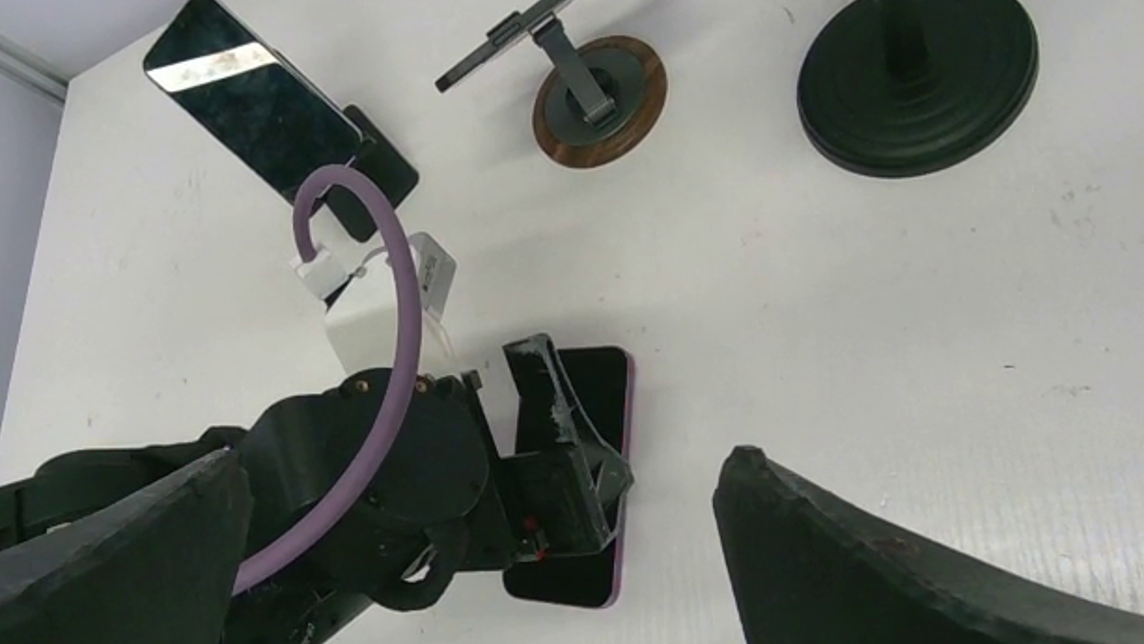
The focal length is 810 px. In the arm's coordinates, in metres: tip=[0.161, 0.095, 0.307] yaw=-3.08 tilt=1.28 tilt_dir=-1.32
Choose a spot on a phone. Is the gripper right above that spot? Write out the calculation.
Phone: at (603, 394)
Going straight down, the gripper lands at: (818, 584)
Error right in the image ≈ -0.102 m
Error up in the image ≈ 0.110 m
Image right, in the arm's axes = (cos(yaw), sin(yaw)) = (cos(-3.08), sin(-3.08)) = (-0.998, -0.062)
Image up, in the arm's axes = (-sin(yaw), cos(yaw)) = (0.062, -0.998)
Move = error right * image right + error up * image up = -0.102 * (-0.998, -0.062) + 0.110 * (0.062, -0.998) = (0.109, -0.103) m
Goal = tip + move = (0.161, 0.095) + (0.109, -0.103) = (0.270, -0.008) m
Distance to move = sqrt(0.109^2 + (-0.103)^2) = 0.150 m
Lined up (within 0.02 m)? 0.150 >= 0.02, so no
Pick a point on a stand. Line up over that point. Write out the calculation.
Stand: at (577, 75)
Going straight down, the gripper lands at: (818, 584)
Error right in the image ≈ -0.092 m
Error up in the image ≈ 0.304 m
Image right, in the arm's axes = (cos(yaw), sin(yaw)) = (cos(-3.08), sin(-3.08)) = (-0.998, -0.062)
Image up, in the arm's axes = (-sin(yaw), cos(yaw)) = (0.062, -0.998)
Move = error right * image right + error up * image up = -0.092 * (-0.998, -0.062) + 0.304 * (0.062, -0.998) = (0.111, -0.298) m
Goal = tip + move = (0.161, 0.095) + (0.111, -0.298) = (0.272, -0.203) m
Distance to move = sqrt(0.111^2 + (-0.298)^2) = 0.318 m
Already lined up (within 0.02 m)? 0.318 >= 0.02, so no
